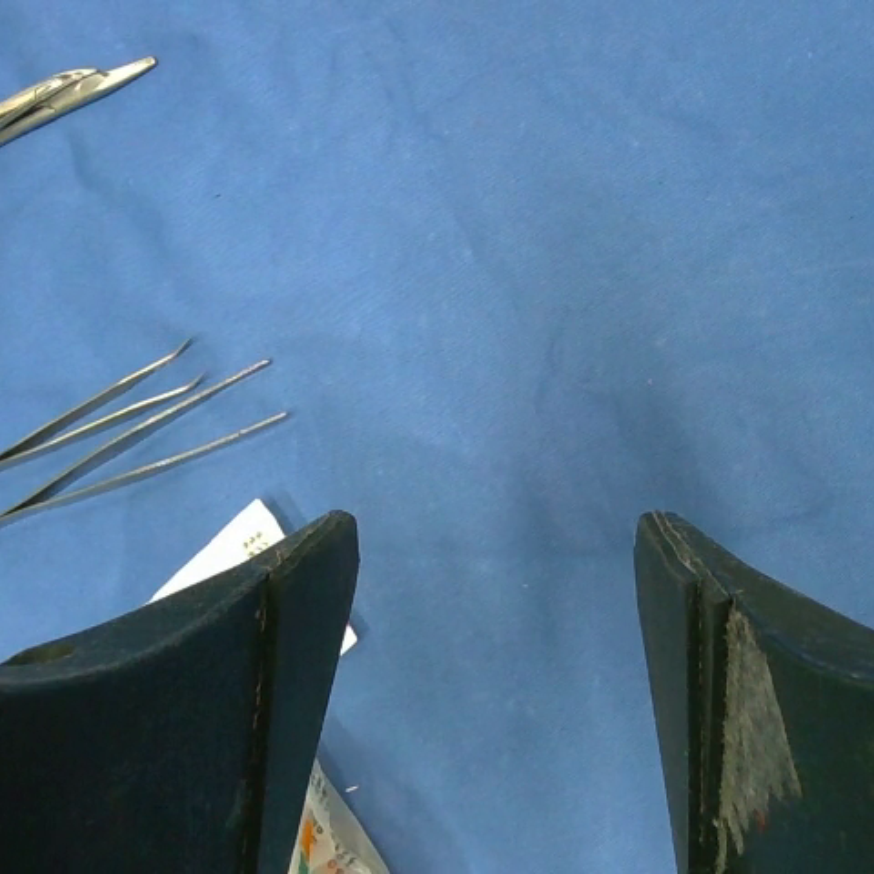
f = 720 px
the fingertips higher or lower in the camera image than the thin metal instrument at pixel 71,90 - lower
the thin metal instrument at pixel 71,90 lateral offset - left: 0.16 metres
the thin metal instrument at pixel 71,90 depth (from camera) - 0.26 metres
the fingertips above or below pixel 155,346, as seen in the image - below
